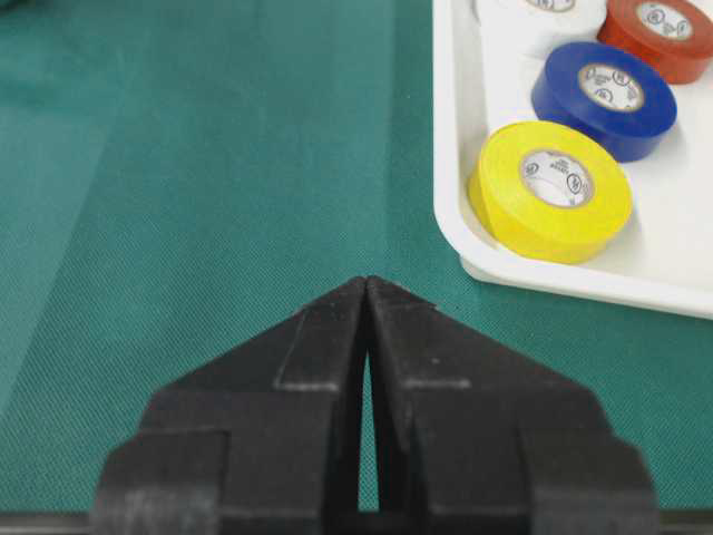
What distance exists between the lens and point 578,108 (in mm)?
339

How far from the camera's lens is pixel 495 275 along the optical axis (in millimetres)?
268

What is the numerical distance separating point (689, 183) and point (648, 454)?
0.493 feet

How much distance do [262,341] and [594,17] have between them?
339mm

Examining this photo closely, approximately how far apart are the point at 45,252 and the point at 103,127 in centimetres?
6.9

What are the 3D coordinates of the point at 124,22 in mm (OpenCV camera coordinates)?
(-111, -125, 353)

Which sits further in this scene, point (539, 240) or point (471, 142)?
point (471, 142)

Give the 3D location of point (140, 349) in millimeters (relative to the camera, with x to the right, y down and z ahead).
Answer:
(-75, 25, 258)

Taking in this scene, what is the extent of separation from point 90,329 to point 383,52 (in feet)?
0.674

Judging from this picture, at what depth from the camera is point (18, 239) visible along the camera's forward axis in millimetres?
275

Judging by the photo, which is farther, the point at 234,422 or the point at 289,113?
the point at 289,113

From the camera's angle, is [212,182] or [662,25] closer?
[212,182]

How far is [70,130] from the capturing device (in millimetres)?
310

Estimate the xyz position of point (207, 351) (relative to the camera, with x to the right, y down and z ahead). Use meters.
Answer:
(-0.052, 0.026, 0.262)

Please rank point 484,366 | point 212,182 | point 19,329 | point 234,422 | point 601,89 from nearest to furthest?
point 234,422, point 484,366, point 19,329, point 212,182, point 601,89

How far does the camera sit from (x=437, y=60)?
1.061 feet

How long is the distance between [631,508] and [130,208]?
9.89 inches

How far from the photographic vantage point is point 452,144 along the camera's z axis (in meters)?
0.293

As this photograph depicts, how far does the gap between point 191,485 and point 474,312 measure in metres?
0.222

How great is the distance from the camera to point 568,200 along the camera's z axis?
0.306 metres

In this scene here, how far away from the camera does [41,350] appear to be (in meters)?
0.252

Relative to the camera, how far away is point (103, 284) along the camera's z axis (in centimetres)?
27.1

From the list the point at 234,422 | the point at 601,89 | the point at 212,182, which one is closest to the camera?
the point at 234,422
